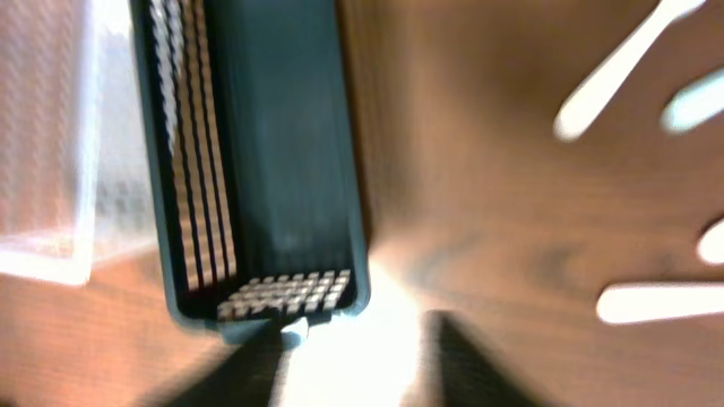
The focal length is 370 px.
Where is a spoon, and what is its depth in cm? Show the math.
Location: (639, 303)
Edge pixels: (659, 283), (661, 319)
Size in the image = √((661 − 659)² + (319 − 283)²) = 36 px
Physical size ≈ 2.6 cm
Distance from the camera = focal length × physical size / size in the image = 370 × 2.6 / 36 = 26.7 cm
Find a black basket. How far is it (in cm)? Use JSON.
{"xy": [240, 57], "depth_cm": 30.6}
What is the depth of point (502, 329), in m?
0.277
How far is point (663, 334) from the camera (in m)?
0.258
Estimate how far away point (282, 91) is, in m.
0.301
